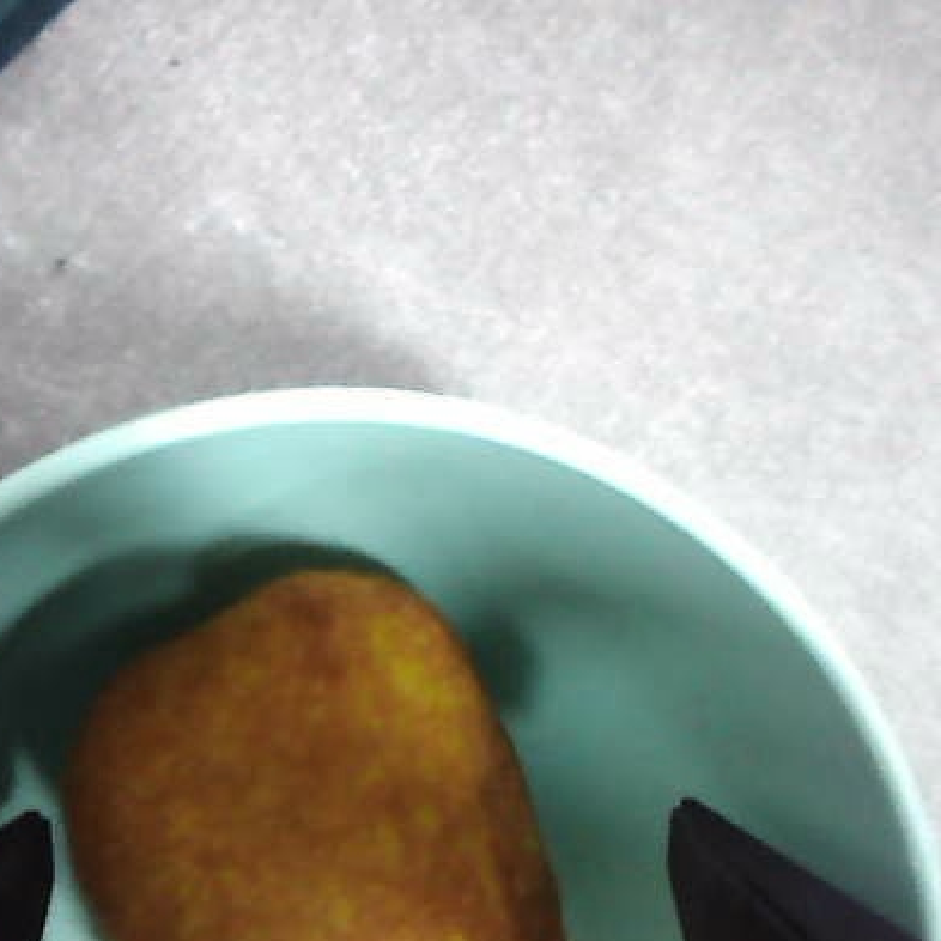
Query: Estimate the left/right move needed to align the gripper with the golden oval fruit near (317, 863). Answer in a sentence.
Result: I need to move sideways to line up with the golden oval fruit near (317, 863), and the move is 0.6 cm left.
